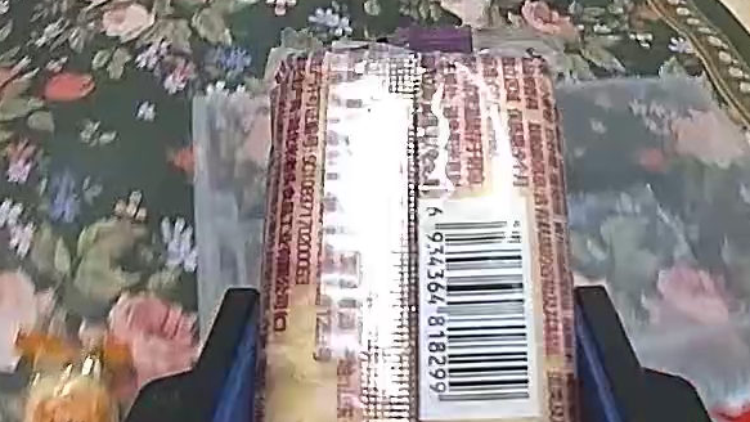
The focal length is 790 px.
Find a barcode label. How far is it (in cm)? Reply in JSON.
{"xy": [480, 358], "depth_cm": 9.4}
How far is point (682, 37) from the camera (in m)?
0.559
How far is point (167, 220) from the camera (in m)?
0.366
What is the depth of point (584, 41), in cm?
53.9
